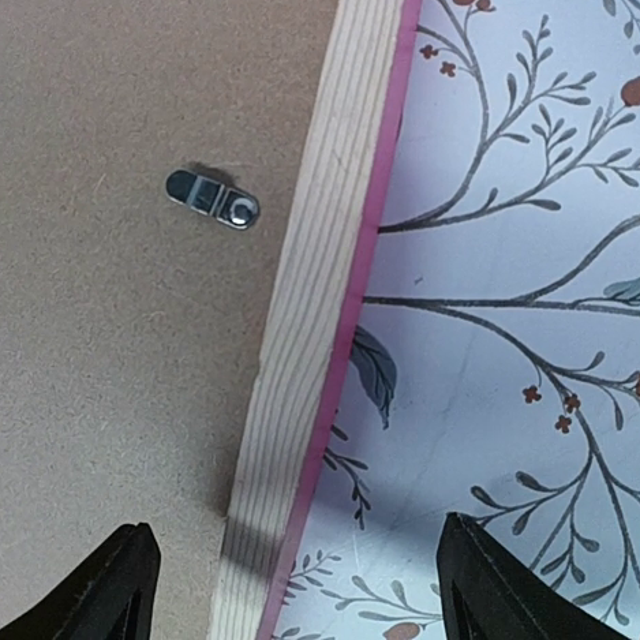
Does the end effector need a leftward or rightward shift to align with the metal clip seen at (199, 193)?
left
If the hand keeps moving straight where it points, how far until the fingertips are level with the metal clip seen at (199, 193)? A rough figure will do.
roughly 5 cm
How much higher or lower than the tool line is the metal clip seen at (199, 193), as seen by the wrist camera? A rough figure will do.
7 cm up
